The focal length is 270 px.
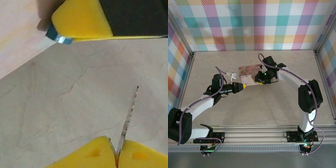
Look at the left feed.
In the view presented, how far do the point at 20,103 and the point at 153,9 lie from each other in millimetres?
174

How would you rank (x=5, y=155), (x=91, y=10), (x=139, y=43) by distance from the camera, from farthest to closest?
(x=139, y=43)
(x=5, y=155)
(x=91, y=10)

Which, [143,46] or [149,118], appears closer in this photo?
[149,118]

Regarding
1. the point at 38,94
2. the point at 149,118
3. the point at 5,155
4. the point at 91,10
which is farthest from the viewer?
the point at 149,118

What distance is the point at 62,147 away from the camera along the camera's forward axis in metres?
0.293

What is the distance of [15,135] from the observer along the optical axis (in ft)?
0.862

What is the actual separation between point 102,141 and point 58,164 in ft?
0.061

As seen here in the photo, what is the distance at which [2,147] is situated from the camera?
25.2 cm

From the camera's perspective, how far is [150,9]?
0.487 ft

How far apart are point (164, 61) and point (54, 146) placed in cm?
30.8

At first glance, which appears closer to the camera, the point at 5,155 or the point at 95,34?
the point at 95,34

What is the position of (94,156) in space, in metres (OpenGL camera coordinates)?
(0.003, -0.021, -0.083)

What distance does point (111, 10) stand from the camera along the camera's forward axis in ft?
0.496

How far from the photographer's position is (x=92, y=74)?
36.2 centimetres

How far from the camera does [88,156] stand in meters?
0.082

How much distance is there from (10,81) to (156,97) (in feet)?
0.847

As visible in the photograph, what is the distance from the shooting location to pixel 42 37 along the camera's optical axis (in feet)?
0.630

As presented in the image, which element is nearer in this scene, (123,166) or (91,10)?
(123,166)

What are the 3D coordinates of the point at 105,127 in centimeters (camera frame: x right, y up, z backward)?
(2.7, -5.3, -34.4)

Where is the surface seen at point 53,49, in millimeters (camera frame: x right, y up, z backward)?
(-36, 42, -330)

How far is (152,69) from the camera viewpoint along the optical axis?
475 millimetres

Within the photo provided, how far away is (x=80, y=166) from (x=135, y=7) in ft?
0.334

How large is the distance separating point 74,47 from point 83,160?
28.5 cm
